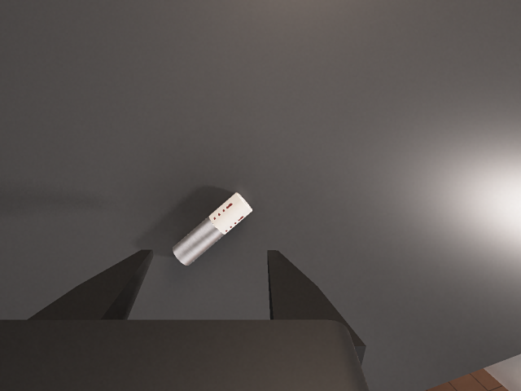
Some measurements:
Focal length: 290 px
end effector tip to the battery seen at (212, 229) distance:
27 mm.
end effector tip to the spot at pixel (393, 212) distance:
128 mm.
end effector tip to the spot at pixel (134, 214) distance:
60 mm.
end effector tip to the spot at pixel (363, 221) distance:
108 mm.
